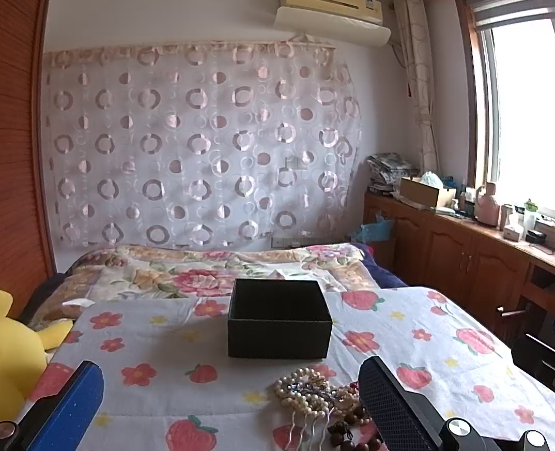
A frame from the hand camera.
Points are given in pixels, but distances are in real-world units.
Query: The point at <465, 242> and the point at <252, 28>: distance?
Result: ~194 cm
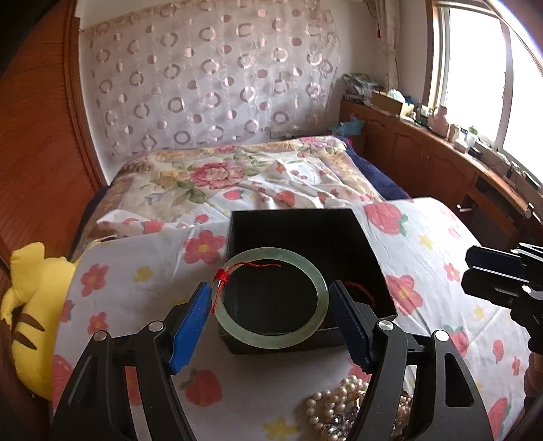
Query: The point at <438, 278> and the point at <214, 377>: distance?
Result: ~28 cm
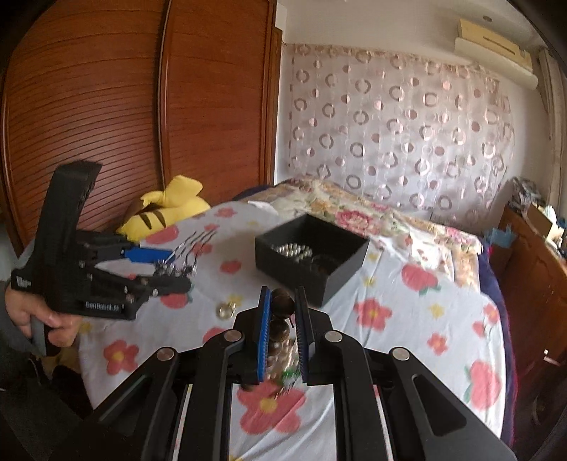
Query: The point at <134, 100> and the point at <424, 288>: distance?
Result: ~107 cm
